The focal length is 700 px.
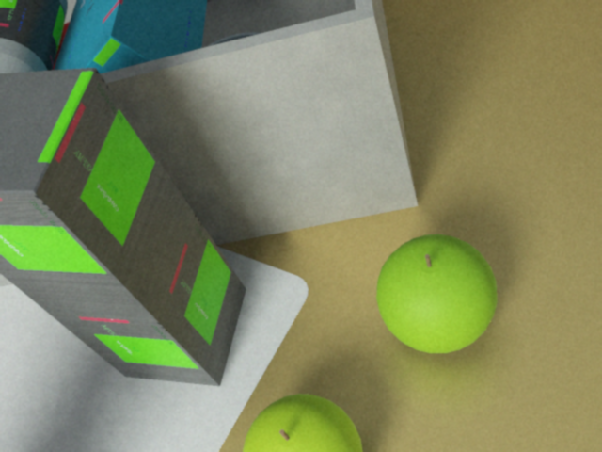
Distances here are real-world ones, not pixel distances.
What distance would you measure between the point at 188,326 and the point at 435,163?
21.9 cm

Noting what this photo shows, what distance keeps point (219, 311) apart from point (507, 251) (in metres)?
0.191

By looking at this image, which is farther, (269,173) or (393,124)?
(269,173)

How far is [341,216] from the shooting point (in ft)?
1.648

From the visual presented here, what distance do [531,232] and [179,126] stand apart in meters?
0.237

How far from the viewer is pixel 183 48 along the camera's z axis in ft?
1.547

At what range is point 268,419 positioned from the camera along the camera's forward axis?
376 millimetres

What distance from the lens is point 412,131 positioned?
1.760 ft

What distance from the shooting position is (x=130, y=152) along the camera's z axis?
0.354 metres

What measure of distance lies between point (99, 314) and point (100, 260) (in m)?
0.069

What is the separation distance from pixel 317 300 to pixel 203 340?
85mm

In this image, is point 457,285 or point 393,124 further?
point 393,124

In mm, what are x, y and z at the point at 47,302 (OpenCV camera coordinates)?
(-141, 43, 391)

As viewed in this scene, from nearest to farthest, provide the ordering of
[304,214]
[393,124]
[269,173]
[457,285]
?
[457,285], [393,124], [269,173], [304,214]

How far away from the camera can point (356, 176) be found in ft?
1.531

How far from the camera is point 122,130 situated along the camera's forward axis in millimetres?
347

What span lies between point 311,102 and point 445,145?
0.150 meters

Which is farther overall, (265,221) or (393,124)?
(265,221)

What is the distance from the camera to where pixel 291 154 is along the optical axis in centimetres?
44.6

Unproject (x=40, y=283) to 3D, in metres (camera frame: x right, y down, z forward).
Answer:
(-0.137, 0.030, 0.370)

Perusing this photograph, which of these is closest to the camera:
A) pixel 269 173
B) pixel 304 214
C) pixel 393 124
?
pixel 393 124

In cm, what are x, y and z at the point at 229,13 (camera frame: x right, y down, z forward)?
(-6.8, -20.4, 67.5)

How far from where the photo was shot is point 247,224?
506 mm
